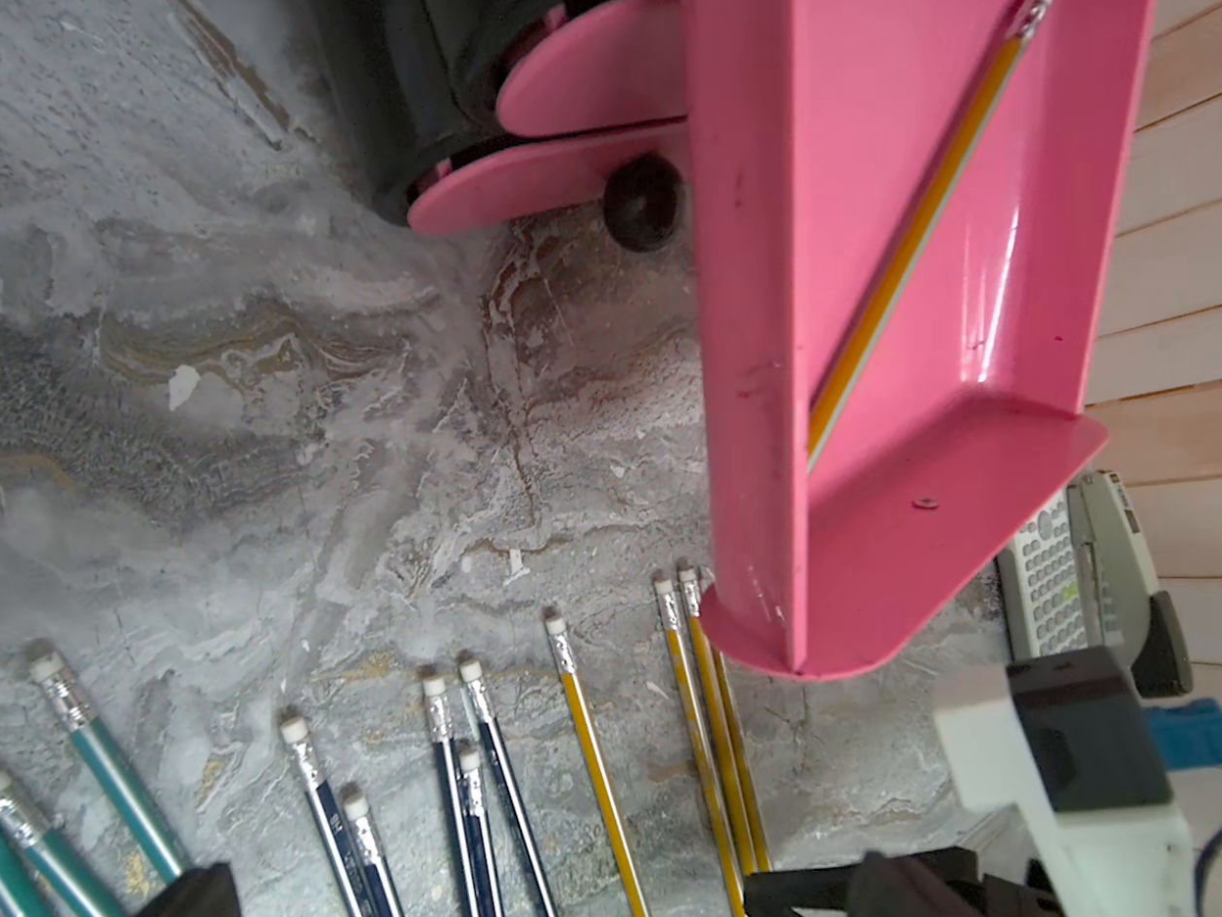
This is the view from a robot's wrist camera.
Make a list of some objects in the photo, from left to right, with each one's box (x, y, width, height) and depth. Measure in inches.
1. pink tray: [408, 121, 281, 115], 7.8 in
2. yellow pencil: [679, 567, 84, 308], 11.2 in

